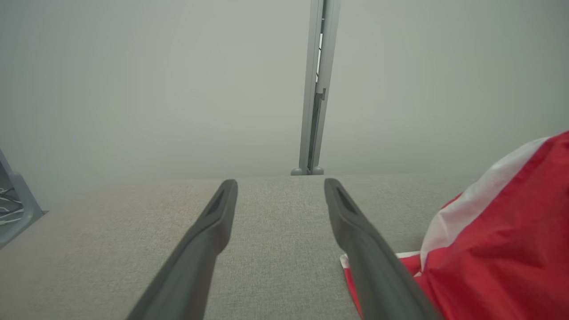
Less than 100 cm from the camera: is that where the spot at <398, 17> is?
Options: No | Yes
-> Yes
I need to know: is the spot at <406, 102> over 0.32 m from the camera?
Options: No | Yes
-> Yes
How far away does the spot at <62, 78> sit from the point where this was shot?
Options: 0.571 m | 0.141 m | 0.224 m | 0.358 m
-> 0.571 m
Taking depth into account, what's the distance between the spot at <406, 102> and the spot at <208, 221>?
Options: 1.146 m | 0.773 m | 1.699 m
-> 0.773 m
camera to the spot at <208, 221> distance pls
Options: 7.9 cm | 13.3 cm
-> 7.9 cm
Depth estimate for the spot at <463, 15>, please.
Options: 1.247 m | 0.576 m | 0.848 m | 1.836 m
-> 0.576 m
